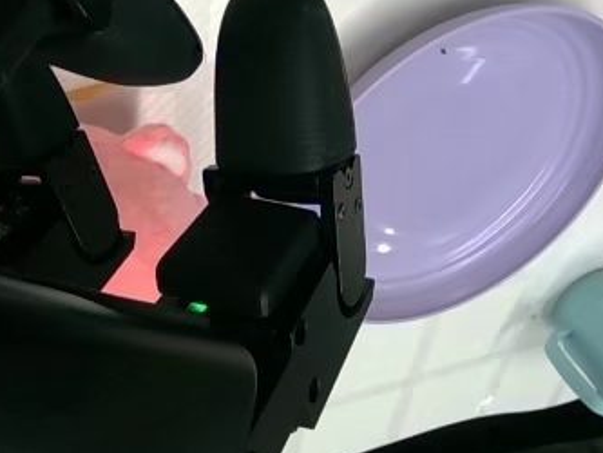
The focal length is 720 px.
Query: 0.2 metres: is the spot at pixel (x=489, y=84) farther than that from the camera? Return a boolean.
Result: true
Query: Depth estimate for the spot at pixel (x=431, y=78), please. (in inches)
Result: 13 inches
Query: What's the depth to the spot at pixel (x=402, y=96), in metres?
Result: 0.33 metres
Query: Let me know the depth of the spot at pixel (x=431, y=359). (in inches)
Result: 20 inches
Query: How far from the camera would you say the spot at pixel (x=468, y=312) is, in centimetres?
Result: 49 centimetres
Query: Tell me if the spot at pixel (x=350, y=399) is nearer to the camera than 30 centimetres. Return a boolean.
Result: false
